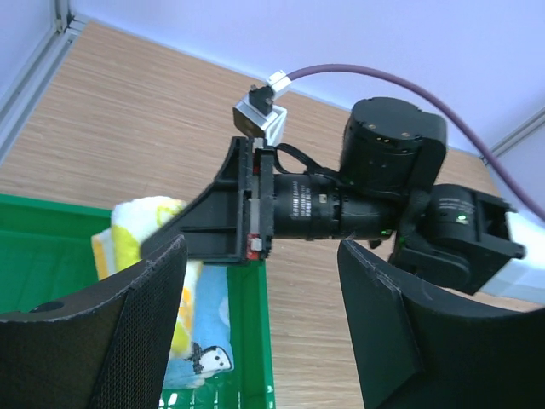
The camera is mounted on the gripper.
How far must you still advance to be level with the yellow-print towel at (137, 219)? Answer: 7.6 centimetres
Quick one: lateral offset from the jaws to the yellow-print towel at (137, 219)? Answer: left by 10.0 centimetres
